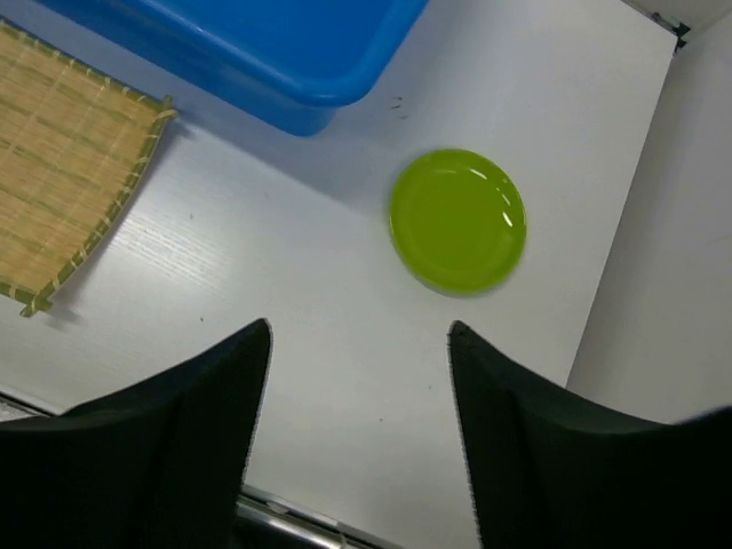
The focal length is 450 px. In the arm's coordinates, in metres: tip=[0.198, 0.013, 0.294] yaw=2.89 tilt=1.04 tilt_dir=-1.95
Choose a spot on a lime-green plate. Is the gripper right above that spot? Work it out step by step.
Lime-green plate: at (455, 211)
Spot straight below the gripper: (306, 338)
Error right in the image: about 0.151 m
Error up in the image: about 0.133 m
Image right, in the arm's axes = (cos(yaw), sin(yaw)) = (cos(2.89), sin(2.89)) = (-0.969, 0.249)
Image up, in the arm's axes = (-sin(yaw), cos(yaw)) = (-0.249, -0.969)
Move = error right * image right + error up * image up = 0.151 * (-0.969, 0.249) + 0.133 * (-0.249, -0.969) = (-0.179, -0.091) m
Target = tip + move = (0.198, 0.013) + (-0.179, -0.091) = (0.019, -0.078) m
Distance to move = sqrt((-0.179)^2 + (-0.091)^2) = 0.201 m
Lined up (within 0.02 m)? 0.201 >= 0.02, so no
